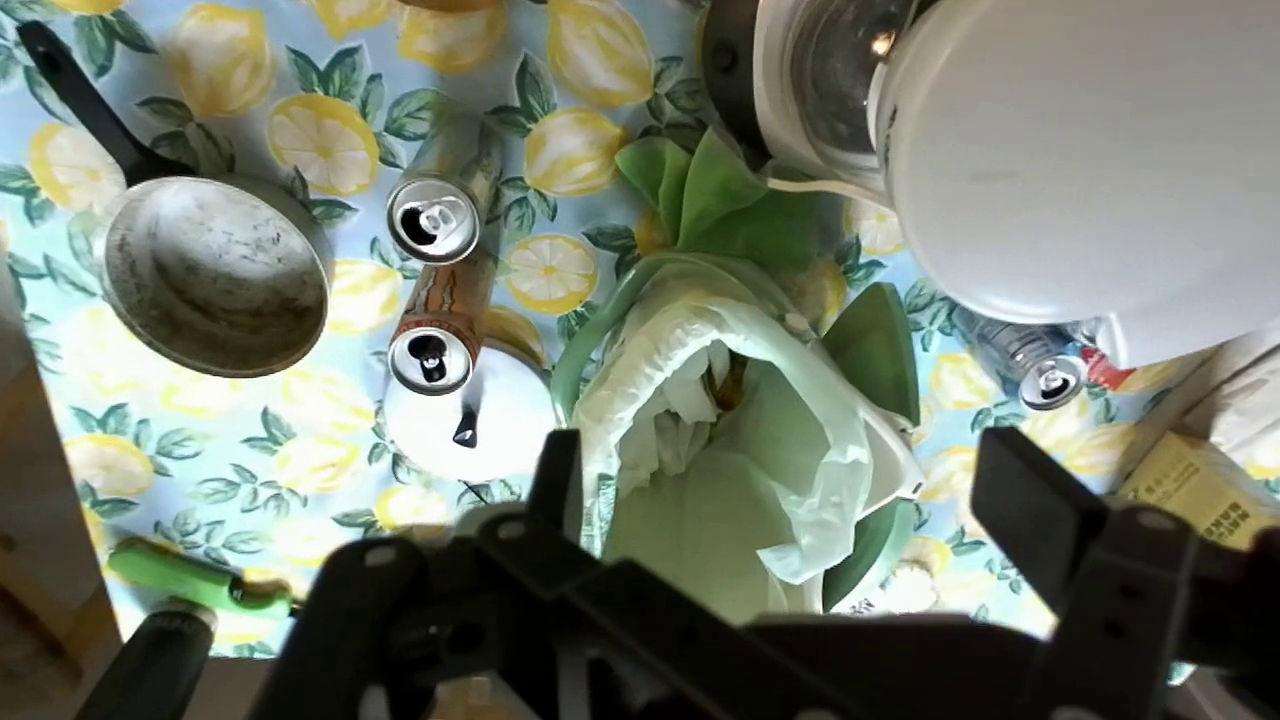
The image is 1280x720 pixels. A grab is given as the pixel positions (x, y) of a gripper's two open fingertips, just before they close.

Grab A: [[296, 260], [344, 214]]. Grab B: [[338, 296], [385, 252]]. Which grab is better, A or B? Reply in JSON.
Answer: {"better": "A", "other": "off_balance"}

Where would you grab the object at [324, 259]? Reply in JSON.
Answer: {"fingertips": [[275, 225], [341, 214]]}

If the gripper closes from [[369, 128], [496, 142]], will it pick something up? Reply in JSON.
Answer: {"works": false, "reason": "misses"}

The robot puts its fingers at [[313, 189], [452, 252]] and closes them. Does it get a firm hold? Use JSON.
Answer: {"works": false, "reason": "finger_hits_object"}

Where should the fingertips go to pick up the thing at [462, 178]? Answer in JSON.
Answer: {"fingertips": [[379, 175], [498, 235]]}

